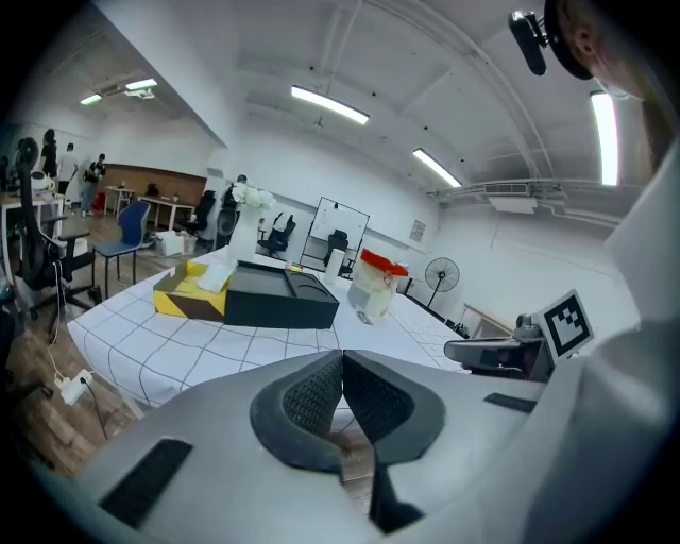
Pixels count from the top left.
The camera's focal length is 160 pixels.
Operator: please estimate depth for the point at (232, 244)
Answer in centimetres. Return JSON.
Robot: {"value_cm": 45.7}
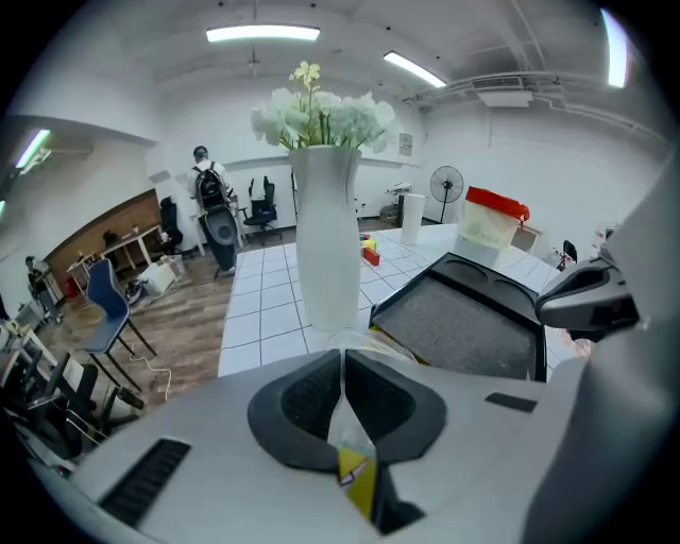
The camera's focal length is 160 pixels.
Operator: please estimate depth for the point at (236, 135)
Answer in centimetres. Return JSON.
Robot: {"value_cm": 196.7}
